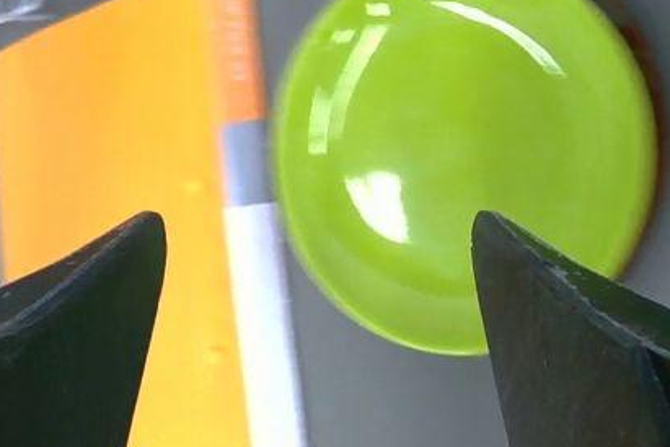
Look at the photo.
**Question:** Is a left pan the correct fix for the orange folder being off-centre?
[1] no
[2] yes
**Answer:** [2]

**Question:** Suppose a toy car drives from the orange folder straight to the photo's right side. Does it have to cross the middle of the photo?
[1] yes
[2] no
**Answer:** [1]

